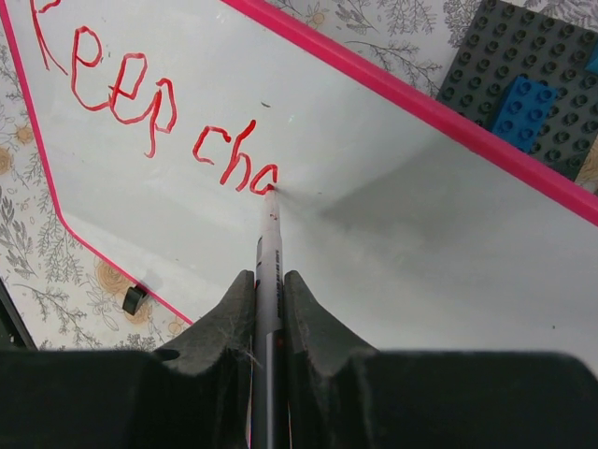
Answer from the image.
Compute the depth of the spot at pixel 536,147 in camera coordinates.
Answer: 0.342 meters.
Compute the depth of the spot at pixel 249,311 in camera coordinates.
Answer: It's roughly 0.106 meters from the lens.
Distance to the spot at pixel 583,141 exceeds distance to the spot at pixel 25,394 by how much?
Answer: 0.308 meters more distance.
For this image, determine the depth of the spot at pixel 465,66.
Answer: Looks like 0.352 meters.
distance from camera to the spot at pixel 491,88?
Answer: I'd say 0.344 meters.
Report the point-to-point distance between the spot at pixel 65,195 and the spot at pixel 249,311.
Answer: I get 0.270 meters.
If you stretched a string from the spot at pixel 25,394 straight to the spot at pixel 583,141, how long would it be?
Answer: It's about 0.404 meters.
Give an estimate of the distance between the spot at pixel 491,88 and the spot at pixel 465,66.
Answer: About 0.029 meters apart.
